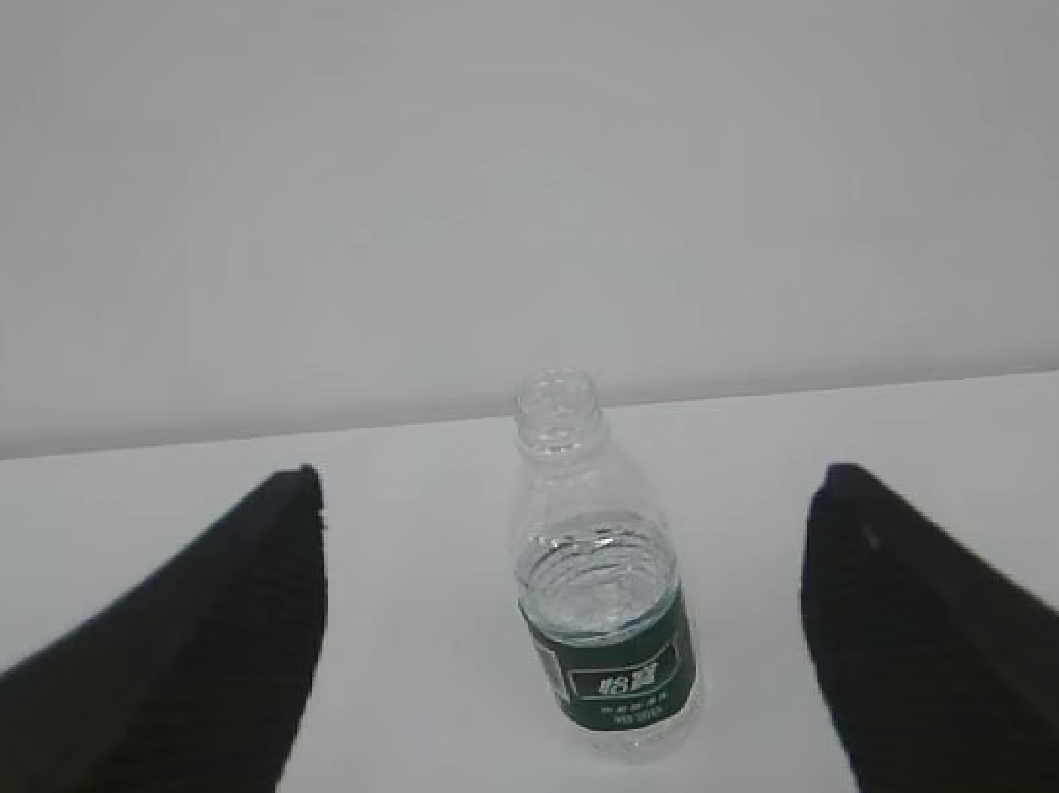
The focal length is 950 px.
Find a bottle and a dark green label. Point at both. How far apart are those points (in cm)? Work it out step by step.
Bottle: pixel (602, 602), depth ≈ 34.3 cm
Dark green label: pixel (623, 685), depth ≈ 35.9 cm
Gap in the image plane ≈ 3.7 cm
Depth gap = 35.9 − 34.3 = 1.6 cm
Distance = √(gap in the image plane² + depth gap²) = √(3.7² + 1.6²) = 4.0 cm
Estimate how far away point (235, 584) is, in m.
0.091
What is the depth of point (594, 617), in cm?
34.3
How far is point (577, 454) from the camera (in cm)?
33.8
